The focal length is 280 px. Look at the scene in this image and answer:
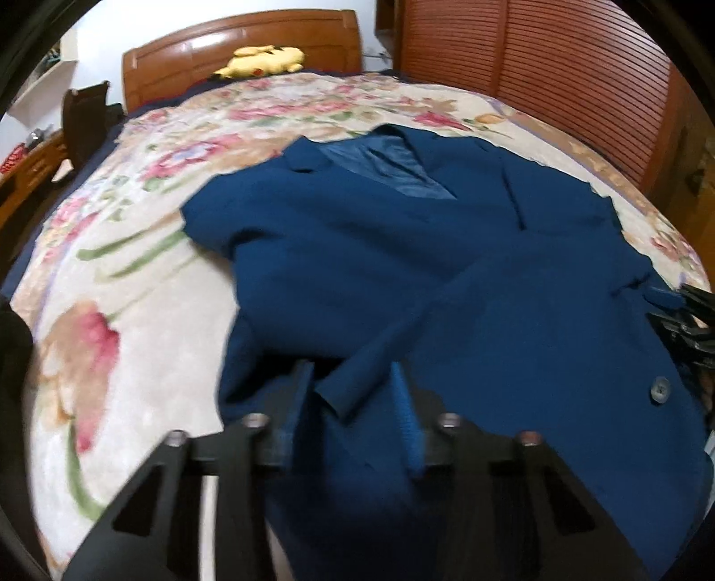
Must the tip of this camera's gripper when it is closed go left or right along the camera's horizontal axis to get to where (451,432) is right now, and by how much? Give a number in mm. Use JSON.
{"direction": "right", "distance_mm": 28}

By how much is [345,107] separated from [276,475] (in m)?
0.743

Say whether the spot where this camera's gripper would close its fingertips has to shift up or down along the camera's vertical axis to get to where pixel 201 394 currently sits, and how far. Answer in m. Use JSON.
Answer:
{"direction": "down", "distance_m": 0.020}

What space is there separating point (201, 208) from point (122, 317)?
115mm

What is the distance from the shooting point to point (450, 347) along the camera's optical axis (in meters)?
0.126

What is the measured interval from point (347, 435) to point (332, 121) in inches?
21.54

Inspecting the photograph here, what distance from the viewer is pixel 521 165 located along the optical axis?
303 millimetres

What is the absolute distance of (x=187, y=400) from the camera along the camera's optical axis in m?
0.127

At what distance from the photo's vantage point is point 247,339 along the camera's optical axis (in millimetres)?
117

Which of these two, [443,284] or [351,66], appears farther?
[351,66]

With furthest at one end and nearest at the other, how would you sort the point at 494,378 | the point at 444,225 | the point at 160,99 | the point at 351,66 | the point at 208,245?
the point at 351,66
the point at 160,99
the point at 444,225
the point at 208,245
the point at 494,378

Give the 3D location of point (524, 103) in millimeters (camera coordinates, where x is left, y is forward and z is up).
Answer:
(-615, 665, 703)

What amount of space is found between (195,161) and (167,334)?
35.3 centimetres

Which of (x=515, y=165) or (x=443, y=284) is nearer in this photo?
(x=443, y=284)

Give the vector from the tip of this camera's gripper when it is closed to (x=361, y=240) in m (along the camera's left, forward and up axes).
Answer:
(-0.004, 0.019, 0.066)

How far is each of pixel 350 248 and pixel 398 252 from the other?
28 millimetres

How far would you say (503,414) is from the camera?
0.349 feet

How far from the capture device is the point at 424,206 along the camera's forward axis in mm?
237

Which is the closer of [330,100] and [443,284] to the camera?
[443,284]

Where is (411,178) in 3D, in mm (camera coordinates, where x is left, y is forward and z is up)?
(-64, 287, 133)

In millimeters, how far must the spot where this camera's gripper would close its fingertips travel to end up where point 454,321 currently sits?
55

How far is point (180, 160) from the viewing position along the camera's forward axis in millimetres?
370

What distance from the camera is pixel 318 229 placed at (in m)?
0.145

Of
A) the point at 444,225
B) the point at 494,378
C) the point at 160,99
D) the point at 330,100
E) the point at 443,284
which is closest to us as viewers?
the point at 494,378

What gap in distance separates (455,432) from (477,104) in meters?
0.831

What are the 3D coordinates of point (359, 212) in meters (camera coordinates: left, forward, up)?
(-0.003, 0.156, 0.050)

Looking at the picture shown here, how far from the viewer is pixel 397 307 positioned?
13.1cm
